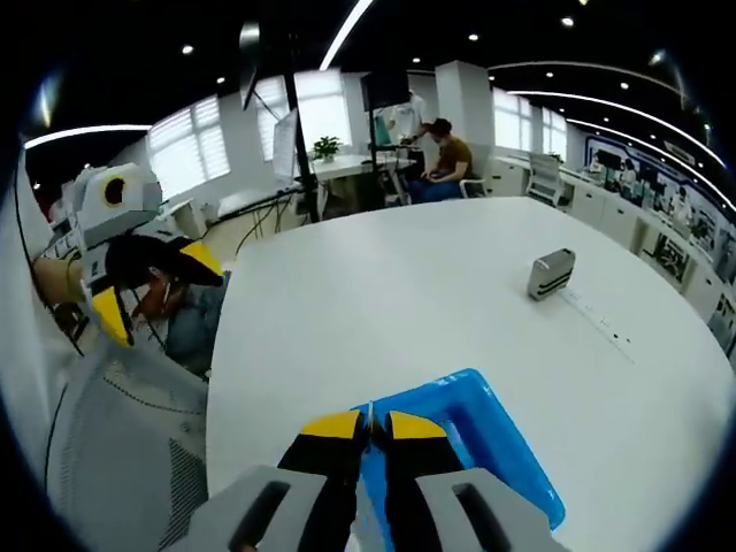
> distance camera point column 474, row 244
Approximately 494 millimetres.
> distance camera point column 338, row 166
Approximately 2039 millimetres.
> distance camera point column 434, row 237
Approximately 531 millimetres.
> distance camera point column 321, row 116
Approximately 3188 millimetres.
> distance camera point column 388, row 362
Approximately 272 millimetres.
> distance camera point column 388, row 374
Approximately 259 millimetres.
